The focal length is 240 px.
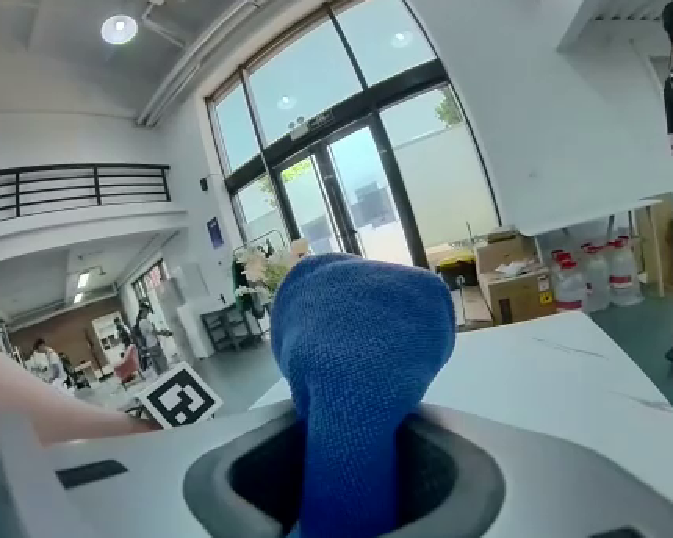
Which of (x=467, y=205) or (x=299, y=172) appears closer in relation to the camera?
(x=467, y=205)

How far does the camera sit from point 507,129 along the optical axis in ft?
5.610

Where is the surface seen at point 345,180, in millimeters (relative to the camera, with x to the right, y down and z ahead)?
(101, -1097, 2842)

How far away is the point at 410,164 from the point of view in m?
2.472

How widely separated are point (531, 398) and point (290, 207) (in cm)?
329.4

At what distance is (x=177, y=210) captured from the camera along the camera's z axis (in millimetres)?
3767

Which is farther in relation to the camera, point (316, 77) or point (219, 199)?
point (219, 199)

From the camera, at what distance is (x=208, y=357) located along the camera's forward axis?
143.86 inches

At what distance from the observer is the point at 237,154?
11.373 ft

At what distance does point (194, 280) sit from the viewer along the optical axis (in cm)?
387.8

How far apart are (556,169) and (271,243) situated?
337.2 cm

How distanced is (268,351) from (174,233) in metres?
3.084

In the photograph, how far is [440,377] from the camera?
1.215ft

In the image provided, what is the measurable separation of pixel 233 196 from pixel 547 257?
406.9 centimetres

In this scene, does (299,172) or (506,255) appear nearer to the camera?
(506,255)

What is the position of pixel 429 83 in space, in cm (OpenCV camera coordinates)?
(100.2, -206.6, 213.8)

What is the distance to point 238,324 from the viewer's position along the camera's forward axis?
3.681m
